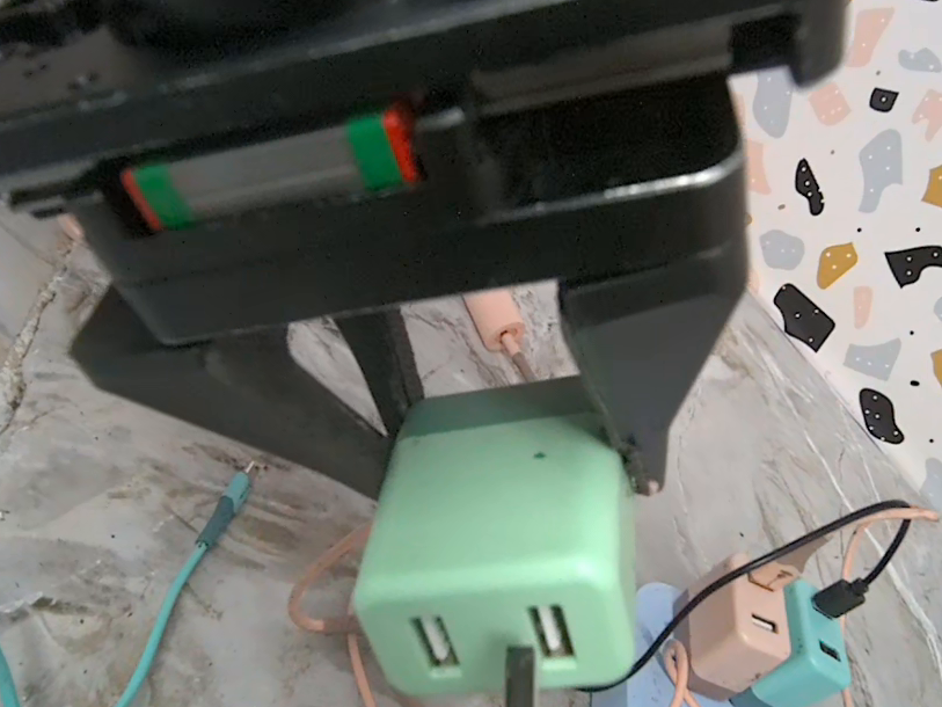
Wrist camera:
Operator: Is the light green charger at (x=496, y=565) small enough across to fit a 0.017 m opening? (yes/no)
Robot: No.
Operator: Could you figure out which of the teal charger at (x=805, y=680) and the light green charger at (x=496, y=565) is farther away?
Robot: The teal charger is the more distant one.
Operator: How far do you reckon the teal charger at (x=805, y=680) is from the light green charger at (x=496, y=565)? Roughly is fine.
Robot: 25 cm
